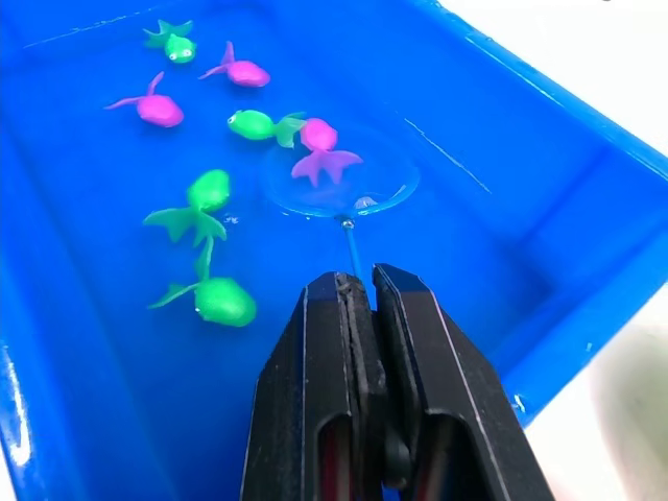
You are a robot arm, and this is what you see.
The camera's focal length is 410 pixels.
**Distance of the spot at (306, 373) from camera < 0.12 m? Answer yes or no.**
Yes

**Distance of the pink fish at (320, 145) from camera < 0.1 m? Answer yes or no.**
No

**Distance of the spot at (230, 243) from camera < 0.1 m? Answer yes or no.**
No

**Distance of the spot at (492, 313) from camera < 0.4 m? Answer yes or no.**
Yes

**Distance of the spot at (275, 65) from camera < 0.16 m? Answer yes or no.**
No

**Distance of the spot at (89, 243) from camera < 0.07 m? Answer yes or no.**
No

